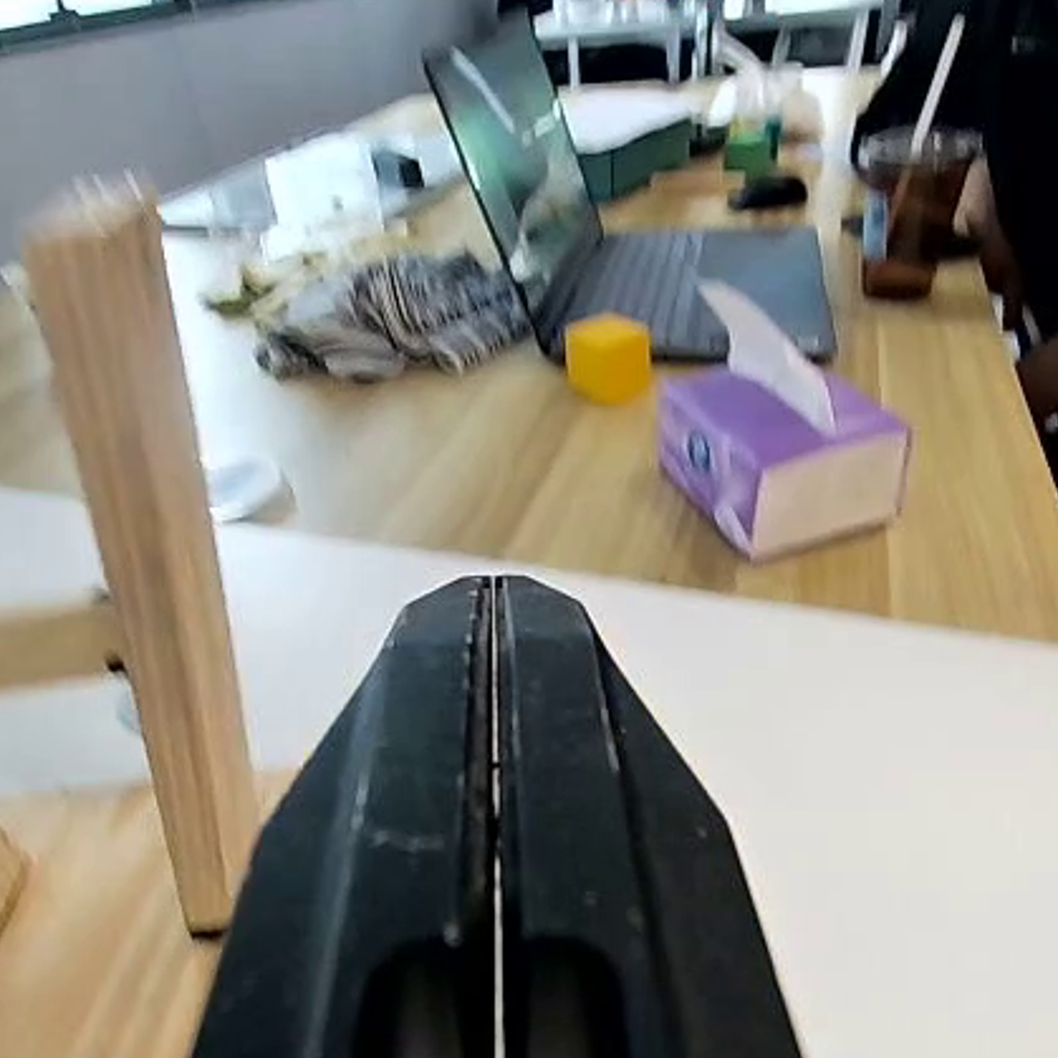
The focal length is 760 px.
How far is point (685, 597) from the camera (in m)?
0.35
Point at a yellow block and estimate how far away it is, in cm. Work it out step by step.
Pixel: (607, 347)
Opposite edges: (608, 314), (608, 402)
Size in the image = 402 − 314 = 88 px
Actual size ≈ 6.2 cm
Distance from the camera = focal length × actual size / size in the image = 760 × 6.2 / 88 = 53.5 cm
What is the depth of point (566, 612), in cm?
8.3
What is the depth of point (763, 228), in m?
0.75
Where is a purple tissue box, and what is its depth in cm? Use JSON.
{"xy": [781, 486], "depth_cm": 35.9}
